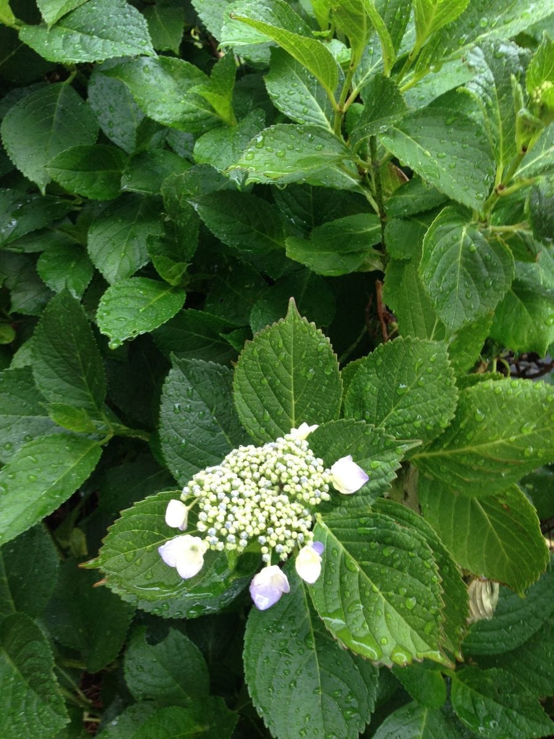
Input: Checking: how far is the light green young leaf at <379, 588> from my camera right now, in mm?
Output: The depth is 546 mm.
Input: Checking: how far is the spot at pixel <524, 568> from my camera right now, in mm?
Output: The depth is 637 mm.
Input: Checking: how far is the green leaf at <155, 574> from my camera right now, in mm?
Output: The depth is 558 mm.
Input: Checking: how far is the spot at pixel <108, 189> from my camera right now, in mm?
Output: The depth is 781 mm.
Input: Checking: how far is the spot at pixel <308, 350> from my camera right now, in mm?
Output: The depth is 610 mm.
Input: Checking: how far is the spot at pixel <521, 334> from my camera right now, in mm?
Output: The depth is 685 mm.
